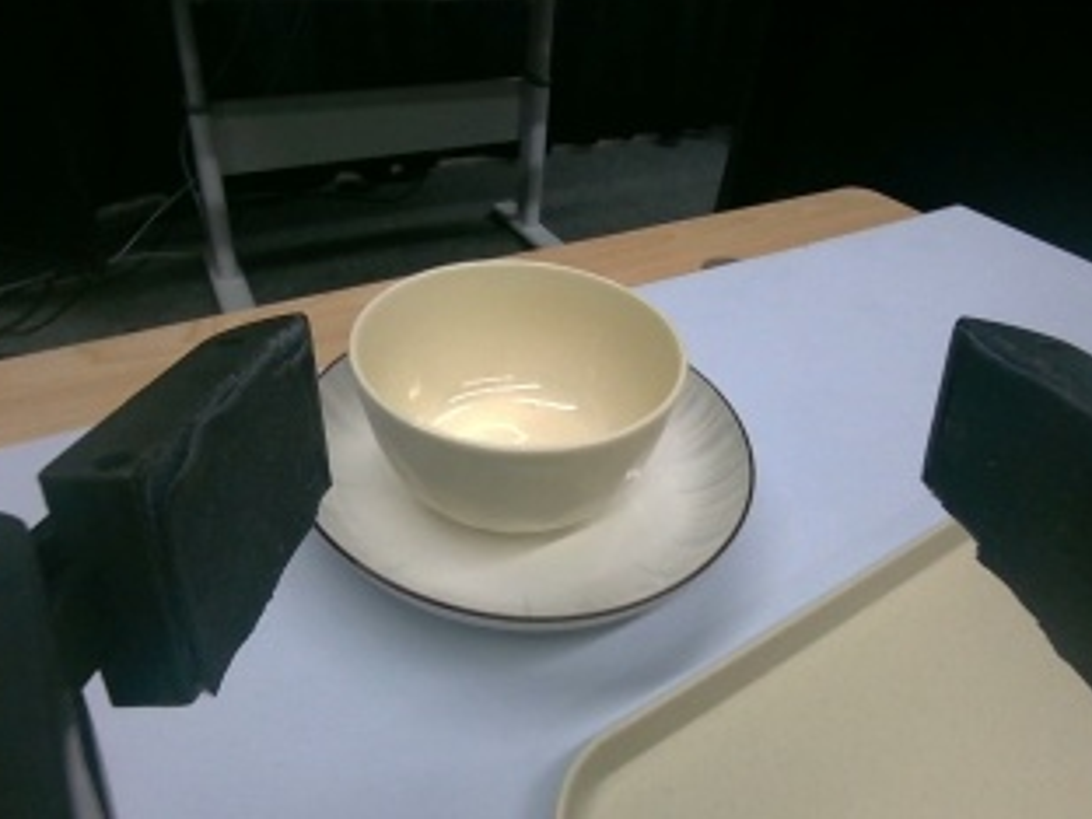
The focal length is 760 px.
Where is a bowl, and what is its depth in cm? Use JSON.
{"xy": [519, 362], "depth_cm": 33.7}
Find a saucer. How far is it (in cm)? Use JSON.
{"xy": [568, 579], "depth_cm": 27.3}
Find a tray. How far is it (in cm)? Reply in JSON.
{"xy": [904, 705], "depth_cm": 25.2}
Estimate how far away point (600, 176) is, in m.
2.28
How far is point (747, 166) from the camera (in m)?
1.48
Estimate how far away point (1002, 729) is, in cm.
24.8
